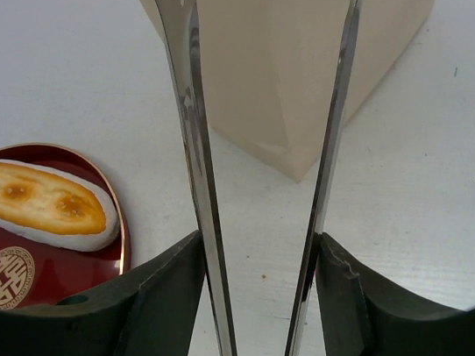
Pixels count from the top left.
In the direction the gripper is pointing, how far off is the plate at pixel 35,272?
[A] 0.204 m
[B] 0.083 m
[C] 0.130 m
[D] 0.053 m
[B] 0.083 m
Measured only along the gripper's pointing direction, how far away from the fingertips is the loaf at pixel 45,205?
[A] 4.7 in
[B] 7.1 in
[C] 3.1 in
[A] 4.7 in
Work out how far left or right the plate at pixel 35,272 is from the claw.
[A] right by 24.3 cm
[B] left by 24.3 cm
[B] left by 24.3 cm
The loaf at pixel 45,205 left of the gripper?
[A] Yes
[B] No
[A] Yes
